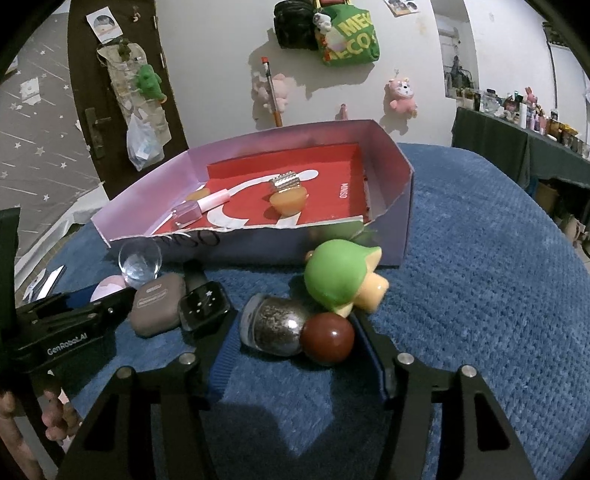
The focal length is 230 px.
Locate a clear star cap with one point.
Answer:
(140,263)

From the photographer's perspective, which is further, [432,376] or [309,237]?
[309,237]

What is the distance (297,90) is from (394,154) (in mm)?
1307

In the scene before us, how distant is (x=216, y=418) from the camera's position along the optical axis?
8.6 centimetres

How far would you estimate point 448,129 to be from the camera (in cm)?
114.0

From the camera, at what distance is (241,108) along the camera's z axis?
125.6cm

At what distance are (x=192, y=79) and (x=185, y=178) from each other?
131.0cm

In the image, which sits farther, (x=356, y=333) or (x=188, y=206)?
(x=188, y=206)

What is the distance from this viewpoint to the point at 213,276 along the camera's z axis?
0.559 feet

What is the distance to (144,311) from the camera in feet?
0.435

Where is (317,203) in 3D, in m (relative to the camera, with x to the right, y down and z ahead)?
(0.023, -0.038, 0.236)

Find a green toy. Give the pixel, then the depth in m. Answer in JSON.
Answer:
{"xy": [337, 273], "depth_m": 0.113}

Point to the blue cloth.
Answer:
(499,277)

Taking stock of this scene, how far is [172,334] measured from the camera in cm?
13.4

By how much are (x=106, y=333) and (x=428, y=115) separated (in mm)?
1668

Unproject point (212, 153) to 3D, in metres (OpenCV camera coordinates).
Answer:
(-0.139, -0.149, 0.353)

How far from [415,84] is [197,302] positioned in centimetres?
156.0

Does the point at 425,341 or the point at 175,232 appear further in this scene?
the point at 175,232

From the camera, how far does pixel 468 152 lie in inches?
13.52

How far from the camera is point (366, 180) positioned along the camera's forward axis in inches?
10.11

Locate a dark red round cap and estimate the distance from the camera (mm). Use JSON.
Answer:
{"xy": [328, 338], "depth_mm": 93}
